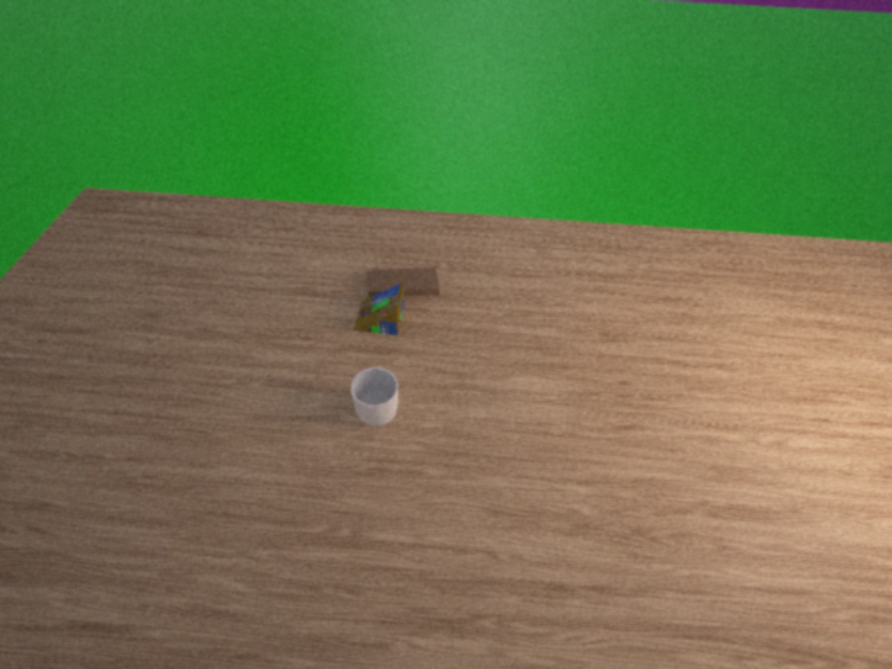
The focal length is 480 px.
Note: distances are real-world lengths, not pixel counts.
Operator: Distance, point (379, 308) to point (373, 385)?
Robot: roughly 152 mm
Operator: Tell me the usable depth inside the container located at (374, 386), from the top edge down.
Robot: roughly 55 mm
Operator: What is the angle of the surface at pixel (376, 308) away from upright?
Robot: roughly 53°
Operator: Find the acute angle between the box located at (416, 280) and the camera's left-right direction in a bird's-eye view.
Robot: roughly 7°
